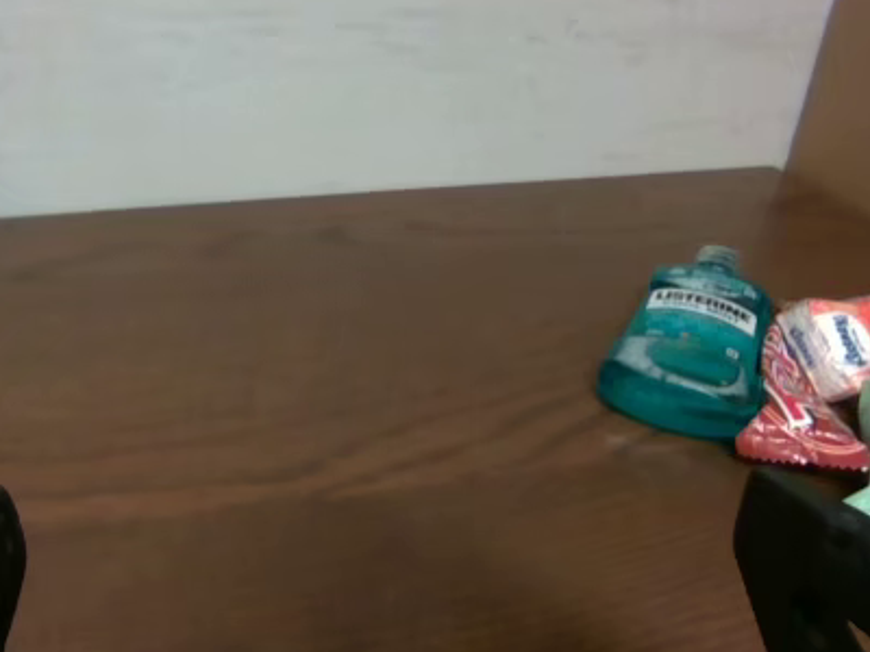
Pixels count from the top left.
I'm curious how wide the blue mouthwash bottle is. [cm] Round it. Tell me briefly.

The real-world width of the blue mouthwash bottle is close to 7 cm.

How far does the orange foil snack packet at pixel [797, 433] lie from the point of view of this shot, in cm? Round it. Tell me briefly.

From the lens, the orange foil snack packet at pixel [797, 433] is about 33 cm away.

